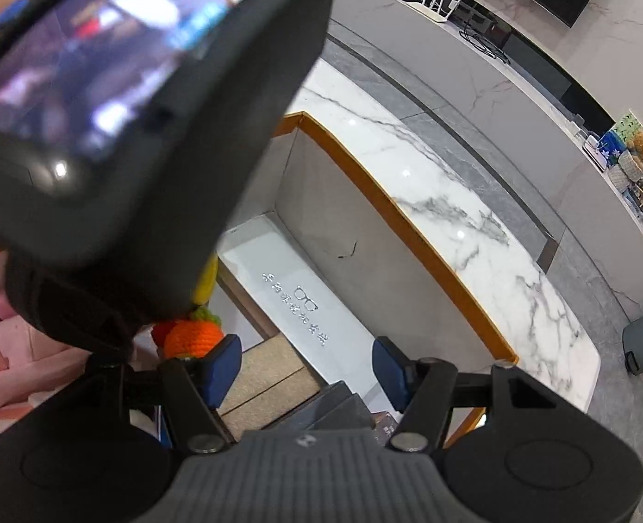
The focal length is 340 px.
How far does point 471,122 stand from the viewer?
55.42 inches

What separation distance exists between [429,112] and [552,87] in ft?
2.295

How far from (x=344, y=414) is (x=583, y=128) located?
1.756m

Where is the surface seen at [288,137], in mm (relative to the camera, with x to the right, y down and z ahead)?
(-23, -88, 234)

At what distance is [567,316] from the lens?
0.380 meters

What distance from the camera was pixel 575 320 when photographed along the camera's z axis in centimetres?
38.2

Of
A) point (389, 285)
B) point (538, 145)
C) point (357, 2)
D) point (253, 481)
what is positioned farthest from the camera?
point (357, 2)

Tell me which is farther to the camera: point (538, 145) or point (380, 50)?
point (380, 50)

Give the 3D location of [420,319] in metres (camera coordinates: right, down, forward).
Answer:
(0.067, 0.039, 0.226)

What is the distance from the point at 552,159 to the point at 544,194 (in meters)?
0.174

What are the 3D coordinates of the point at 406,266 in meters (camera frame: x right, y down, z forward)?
(0.054, 0.003, 0.216)

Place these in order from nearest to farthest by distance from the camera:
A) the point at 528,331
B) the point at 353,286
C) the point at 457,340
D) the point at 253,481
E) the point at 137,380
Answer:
the point at 253,481 → the point at 137,380 → the point at 457,340 → the point at 353,286 → the point at 528,331

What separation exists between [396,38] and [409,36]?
83mm

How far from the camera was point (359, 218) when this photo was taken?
0.231 metres

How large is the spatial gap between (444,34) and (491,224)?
1.344 meters

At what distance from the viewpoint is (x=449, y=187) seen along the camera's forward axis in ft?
1.379

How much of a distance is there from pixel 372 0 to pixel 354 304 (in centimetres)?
177.7

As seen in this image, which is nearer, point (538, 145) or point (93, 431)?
point (93, 431)

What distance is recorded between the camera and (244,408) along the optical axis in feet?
0.551

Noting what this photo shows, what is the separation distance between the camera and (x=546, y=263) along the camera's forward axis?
1.085 meters

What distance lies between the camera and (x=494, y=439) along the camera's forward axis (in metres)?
0.054

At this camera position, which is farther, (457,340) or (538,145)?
(538,145)

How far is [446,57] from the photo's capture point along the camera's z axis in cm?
131.5
